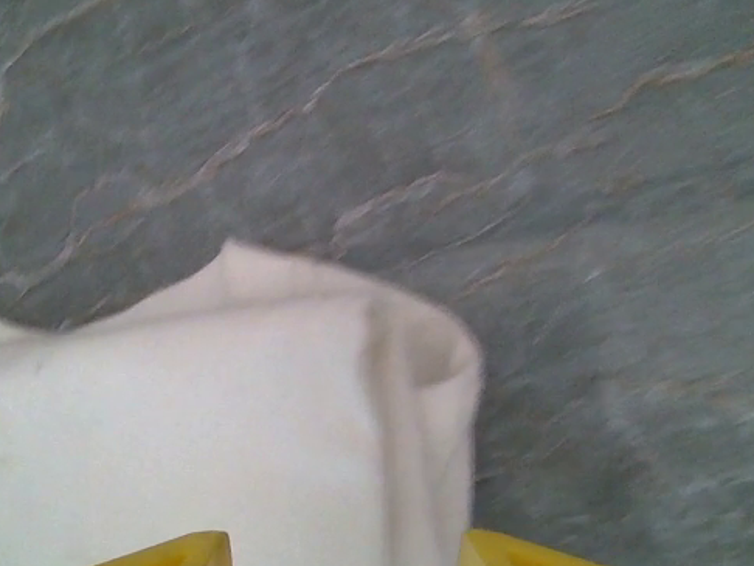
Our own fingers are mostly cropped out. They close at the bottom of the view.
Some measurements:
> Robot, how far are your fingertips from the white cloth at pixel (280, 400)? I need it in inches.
~2.4 in
